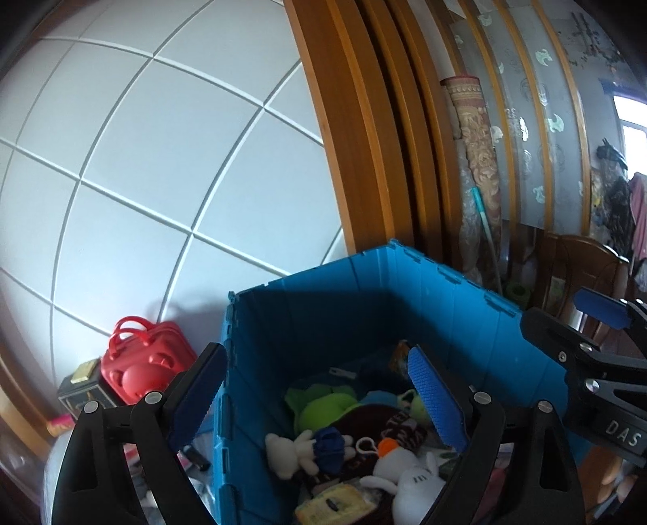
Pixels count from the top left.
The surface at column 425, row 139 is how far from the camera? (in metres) 0.666
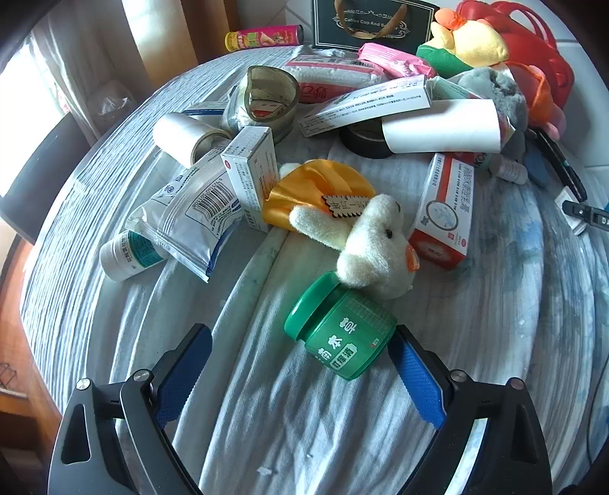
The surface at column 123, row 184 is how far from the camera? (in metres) 0.207
